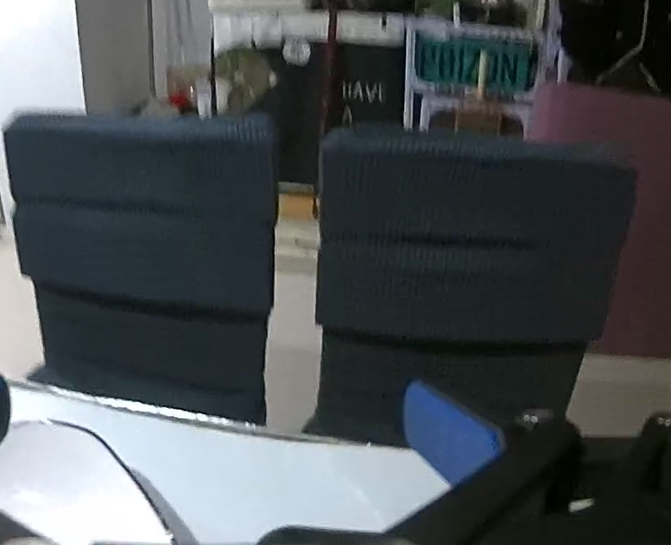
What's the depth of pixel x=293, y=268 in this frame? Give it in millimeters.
1963 millimeters
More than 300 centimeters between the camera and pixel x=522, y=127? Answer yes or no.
no
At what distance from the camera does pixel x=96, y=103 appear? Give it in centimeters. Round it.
190 centimeters
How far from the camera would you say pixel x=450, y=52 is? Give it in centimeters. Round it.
164 centimeters
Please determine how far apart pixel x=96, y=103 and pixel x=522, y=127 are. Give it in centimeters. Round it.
137 centimeters
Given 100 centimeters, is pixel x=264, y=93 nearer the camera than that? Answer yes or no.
no
